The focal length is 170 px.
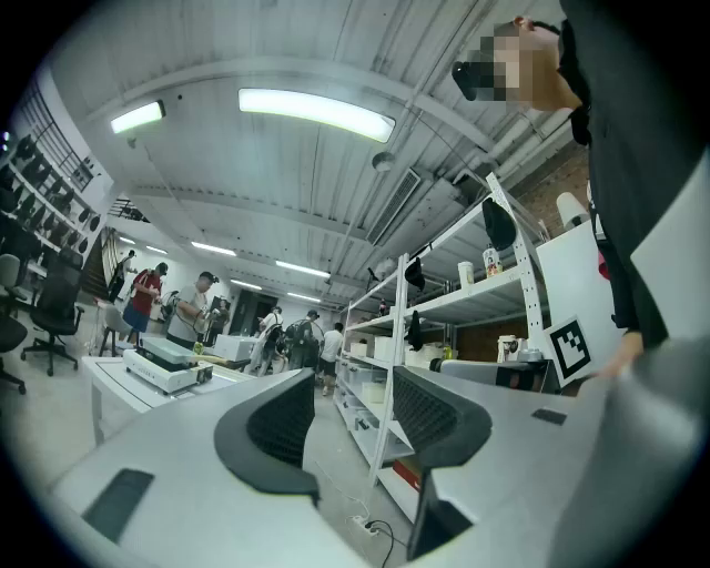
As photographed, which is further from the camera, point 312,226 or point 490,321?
point 312,226

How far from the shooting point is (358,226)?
266.3cm

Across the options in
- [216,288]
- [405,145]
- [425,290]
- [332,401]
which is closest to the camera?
[405,145]

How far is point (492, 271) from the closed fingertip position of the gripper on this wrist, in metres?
0.900

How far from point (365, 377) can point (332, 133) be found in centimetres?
269.3

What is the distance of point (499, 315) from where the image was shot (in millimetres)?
1019

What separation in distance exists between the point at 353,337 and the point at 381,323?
1.673 m

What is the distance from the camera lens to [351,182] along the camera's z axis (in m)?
1.867

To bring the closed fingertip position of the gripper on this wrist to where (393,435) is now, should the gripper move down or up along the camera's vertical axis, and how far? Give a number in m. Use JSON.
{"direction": "down", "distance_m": 1.183}

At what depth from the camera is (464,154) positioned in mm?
1212

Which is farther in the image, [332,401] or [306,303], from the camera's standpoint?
[306,303]

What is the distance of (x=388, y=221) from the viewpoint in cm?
201.7

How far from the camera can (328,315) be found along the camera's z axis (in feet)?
18.748

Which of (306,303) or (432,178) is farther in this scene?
(306,303)

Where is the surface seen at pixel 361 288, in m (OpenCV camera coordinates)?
(0.222, 0.141, 4.957)

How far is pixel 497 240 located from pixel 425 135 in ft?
4.411

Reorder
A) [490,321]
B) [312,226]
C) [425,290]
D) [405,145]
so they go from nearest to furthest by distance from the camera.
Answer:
[490,321] → [405,145] → [425,290] → [312,226]

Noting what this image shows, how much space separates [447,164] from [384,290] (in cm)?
162.5

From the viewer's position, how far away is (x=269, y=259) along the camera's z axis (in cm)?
418.9

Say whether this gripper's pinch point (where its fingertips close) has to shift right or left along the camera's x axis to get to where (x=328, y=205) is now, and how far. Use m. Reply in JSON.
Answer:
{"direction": "left", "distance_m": 0.367}

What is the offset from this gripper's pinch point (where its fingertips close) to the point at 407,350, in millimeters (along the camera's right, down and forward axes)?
(418, 466, 1126)

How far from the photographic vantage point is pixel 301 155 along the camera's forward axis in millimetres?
1568

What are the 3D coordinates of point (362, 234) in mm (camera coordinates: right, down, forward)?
(140, -809, 2653)

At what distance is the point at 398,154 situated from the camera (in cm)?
144.4

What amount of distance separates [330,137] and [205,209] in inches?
111.14

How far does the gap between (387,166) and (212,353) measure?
2657 millimetres

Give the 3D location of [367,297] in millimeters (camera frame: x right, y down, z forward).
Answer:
(210, 203, 2470)
